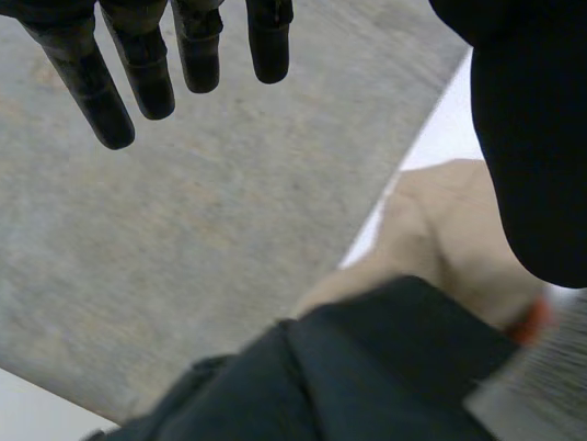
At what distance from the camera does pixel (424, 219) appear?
12.2 inches
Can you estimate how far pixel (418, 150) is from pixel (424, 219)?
9.1 inches
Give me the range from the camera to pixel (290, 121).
20.6 inches
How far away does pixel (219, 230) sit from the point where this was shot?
20.4 inches
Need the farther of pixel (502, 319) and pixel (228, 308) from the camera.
Pixel (228, 308)
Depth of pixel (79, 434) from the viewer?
17.7 inches
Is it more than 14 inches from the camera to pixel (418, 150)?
Yes
